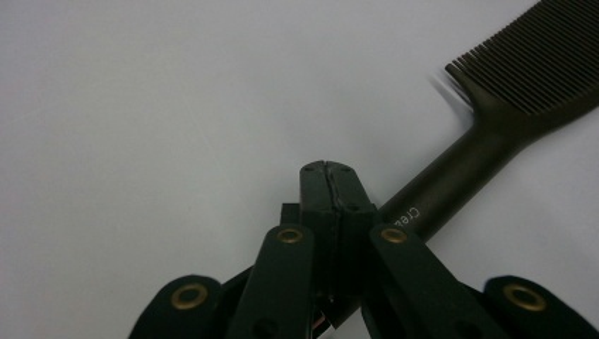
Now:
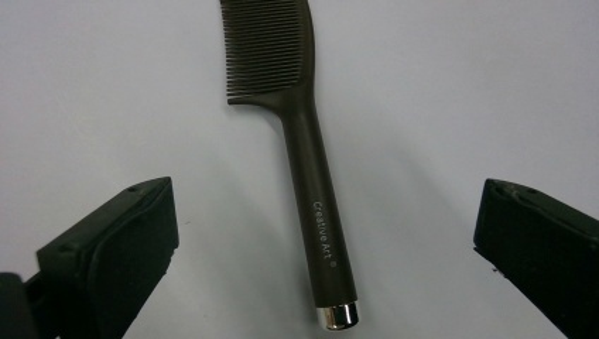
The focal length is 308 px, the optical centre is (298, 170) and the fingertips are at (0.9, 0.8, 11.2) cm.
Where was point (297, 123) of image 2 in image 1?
[483, 142]
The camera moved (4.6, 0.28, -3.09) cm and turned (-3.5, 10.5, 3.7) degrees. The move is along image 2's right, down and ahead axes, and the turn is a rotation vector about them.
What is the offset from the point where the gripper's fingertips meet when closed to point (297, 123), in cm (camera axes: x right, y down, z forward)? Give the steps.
Match in image 1: (483, 142)
Lens distortion: small
Corrected for the turn = (483, 142) rotated by (3.5, -10.5, -3.7) degrees = (412, 117)
Parallax in x = 412 − 297 = 115 px
Pixels from centre = 412 − 298 = 114 px
Depth = (focal length × move right − pixels from centre × move ahead) / parallax = (308 × 4.6 − 114 × (-3.09)) / 115 = (1416.8 − (-352.26)) / 115 = 1769.06 / 115 = 15.4 cm
Right of the camera = (x − centre x) × depth / focal length = (297 − 298) × 15.4 / 308 = -0.1 cm
Down from the camera = (y − centre y) × depth / focal length = (123 − 170) × 15.4 / 308 = -2.4 cm
Offset = (right, down, depth) − fingertips = (-0.1, -2.4, 15.4) − (0.9, 0.8, 11.2) = (-1.0, -3.2, 4.2) cm
Is that point where the fingertips would close? no
